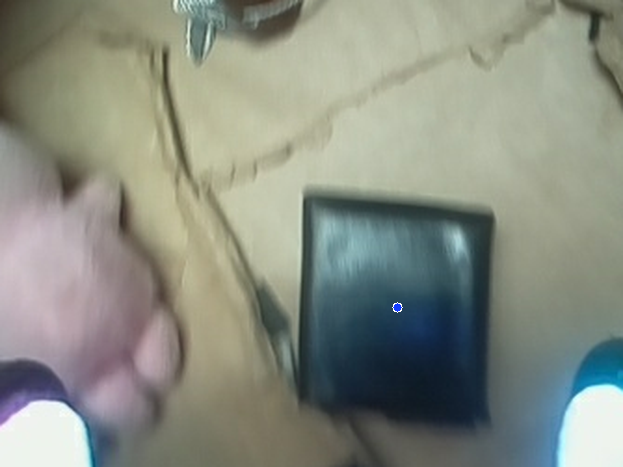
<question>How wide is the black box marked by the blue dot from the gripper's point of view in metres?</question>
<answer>about 0.042 m</answer>
